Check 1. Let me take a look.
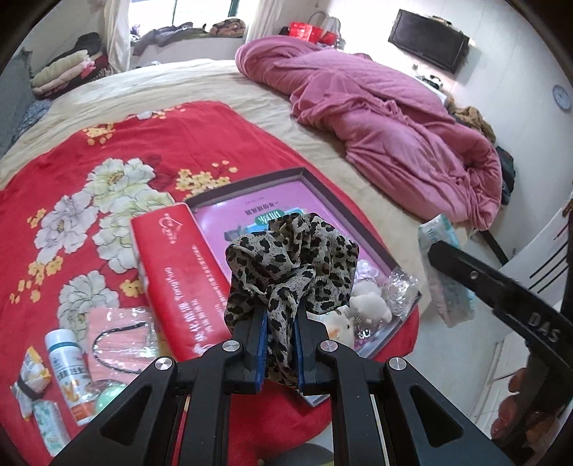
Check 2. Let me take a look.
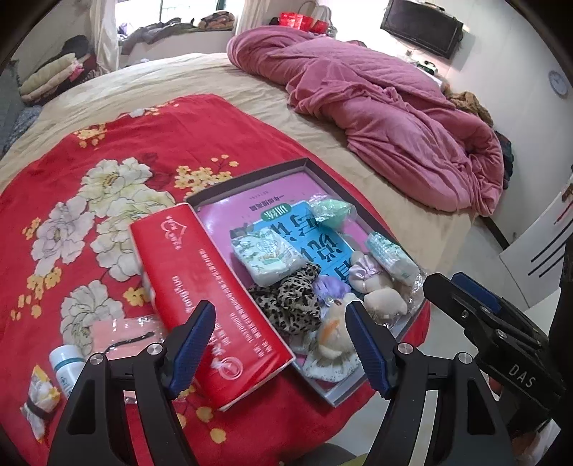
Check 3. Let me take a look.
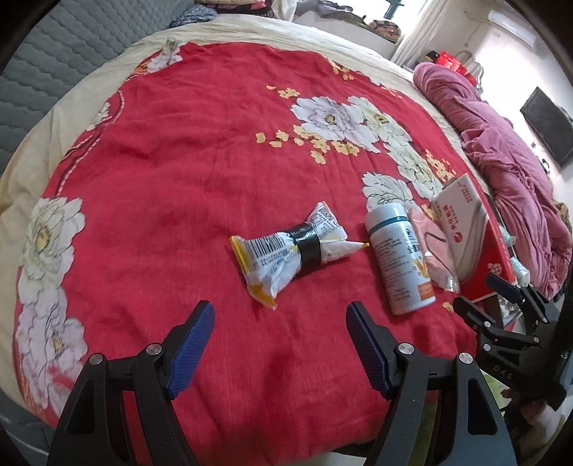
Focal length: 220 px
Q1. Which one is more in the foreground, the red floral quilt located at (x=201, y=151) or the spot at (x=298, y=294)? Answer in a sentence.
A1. From the camera's viewpoint, the closer of the red floral quilt located at (x=201, y=151) and the spot at (x=298, y=294) is the spot at (x=298, y=294).

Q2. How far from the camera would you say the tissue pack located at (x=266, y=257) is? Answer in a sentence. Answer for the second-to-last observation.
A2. The distance from the camera to the tissue pack located at (x=266, y=257) comes out to 23.1 centimeters.

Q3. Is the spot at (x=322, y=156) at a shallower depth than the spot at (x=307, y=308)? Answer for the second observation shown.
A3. No.

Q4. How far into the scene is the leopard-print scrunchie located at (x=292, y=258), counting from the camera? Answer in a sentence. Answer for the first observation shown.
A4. From where the picture was taken, the leopard-print scrunchie located at (x=292, y=258) is about 11.4 centimeters away.

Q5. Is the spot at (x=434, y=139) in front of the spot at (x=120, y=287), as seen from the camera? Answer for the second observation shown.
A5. No.

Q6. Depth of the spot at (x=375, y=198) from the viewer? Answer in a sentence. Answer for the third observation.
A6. The spot at (x=375, y=198) is at a depth of 25.1 centimeters.

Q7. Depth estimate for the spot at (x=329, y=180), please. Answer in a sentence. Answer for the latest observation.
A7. From the lens, the spot at (x=329, y=180) is about 24.3 centimeters away.

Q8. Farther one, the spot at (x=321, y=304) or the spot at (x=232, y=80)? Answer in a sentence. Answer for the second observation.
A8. Comparing the spot at (x=321, y=304) with the spot at (x=232, y=80), the object at greater depth is the spot at (x=232, y=80).

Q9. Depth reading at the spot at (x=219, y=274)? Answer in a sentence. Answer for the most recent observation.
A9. From where the picture was taken, the spot at (x=219, y=274) is about 16.1 centimeters away.

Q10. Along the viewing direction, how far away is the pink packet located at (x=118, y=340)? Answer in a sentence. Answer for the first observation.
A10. The pink packet located at (x=118, y=340) sits 17.2 centimeters from the camera.

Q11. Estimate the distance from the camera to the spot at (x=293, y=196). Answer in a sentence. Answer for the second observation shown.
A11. The z-distance from the camera to the spot at (x=293, y=196) is 34.3 centimeters.

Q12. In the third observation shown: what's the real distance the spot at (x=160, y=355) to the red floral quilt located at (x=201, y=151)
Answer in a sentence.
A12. The spot at (x=160, y=355) and the red floral quilt located at (x=201, y=151) sit about 21.0 centimeters from each other.

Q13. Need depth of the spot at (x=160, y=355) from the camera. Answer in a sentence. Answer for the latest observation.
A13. Measured from the camera, the spot at (x=160, y=355) is 6.8 centimeters away.

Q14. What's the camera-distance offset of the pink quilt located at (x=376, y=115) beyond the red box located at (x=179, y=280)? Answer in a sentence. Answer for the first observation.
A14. The front-to-back separation from the red box located at (x=179, y=280) back to the pink quilt located at (x=376, y=115) is 27.7 centimeters.

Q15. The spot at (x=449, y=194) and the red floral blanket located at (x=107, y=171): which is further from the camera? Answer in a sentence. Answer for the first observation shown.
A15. Between the spot at (x=449, y=194) and the red floral blanket located at (x=107, y=171), the greater distance from the camera belongs to the spot at (x=449, y=194).

